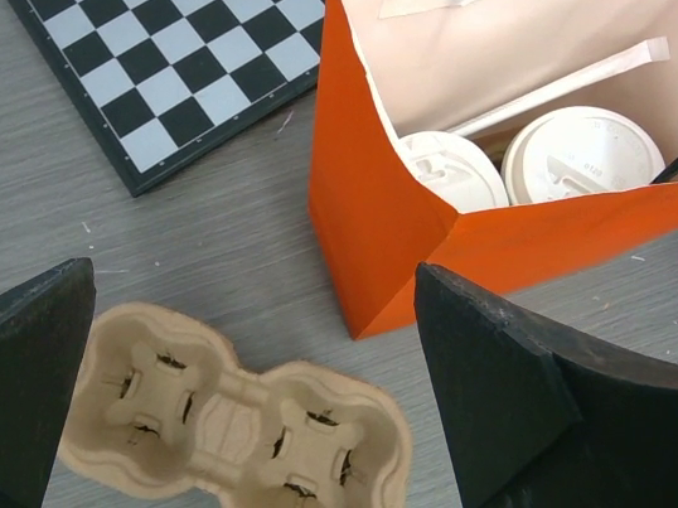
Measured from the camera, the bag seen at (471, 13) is 0.249m away.
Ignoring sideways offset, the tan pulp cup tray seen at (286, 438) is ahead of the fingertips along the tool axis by 0.030m.
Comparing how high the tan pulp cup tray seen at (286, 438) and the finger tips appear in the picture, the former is lower.
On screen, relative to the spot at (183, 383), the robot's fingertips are higher.
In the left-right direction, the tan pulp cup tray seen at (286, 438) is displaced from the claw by 0.018m to the right.
